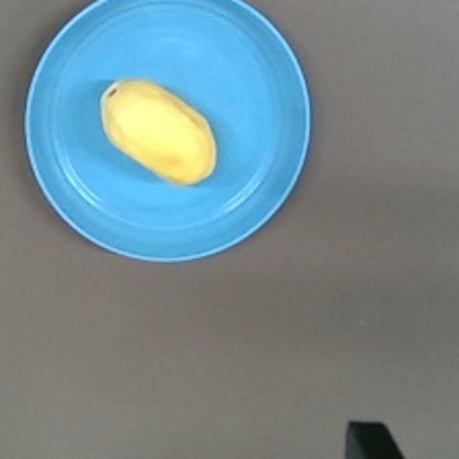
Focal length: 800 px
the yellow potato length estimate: 9 centimetres
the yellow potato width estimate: 5 centimetres
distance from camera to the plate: 56 centimetres
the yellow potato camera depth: 52 centimetres
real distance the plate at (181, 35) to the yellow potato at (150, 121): 8 centimetres
